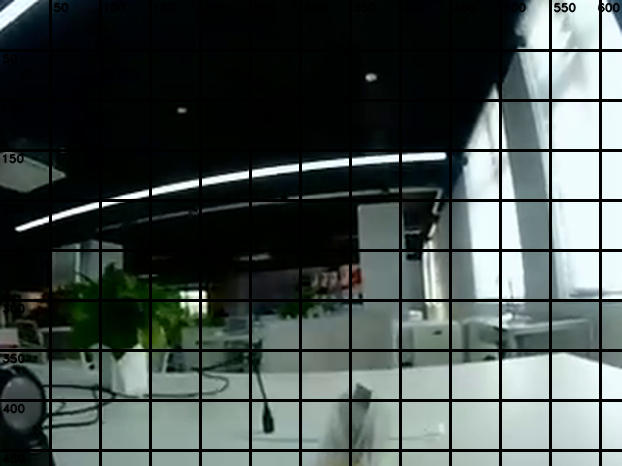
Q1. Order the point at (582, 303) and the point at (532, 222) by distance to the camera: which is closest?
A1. When the point at (582, 303) and the point at (532, 222) are compared by distance to the camera, the closer is the point at (582, 303).

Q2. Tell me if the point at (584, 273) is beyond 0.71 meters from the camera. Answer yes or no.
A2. yes

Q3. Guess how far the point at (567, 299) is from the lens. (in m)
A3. Measured from the camera, the point at (567, 299) is 1.68 meters away.

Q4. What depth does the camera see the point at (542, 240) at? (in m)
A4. Measured from the camera, the point at (542, 240) is 2.03 meters away.

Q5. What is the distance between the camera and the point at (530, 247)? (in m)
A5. The range from the camera to the point at (530, 247) is 2.21 meters.

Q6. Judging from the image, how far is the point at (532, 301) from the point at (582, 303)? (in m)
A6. Going straight from the point at (532, 301) to the point at (582, 303) covers 0.67 meters.

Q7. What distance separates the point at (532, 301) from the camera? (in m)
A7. Looking through the camera, the point at (532, 301) is about 2.18 meters away.

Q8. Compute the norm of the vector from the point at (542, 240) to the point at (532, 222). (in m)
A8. In the real scene, the point at (542, 240) and the point at (532, 222) are separated by 0.18 meters, point to point.

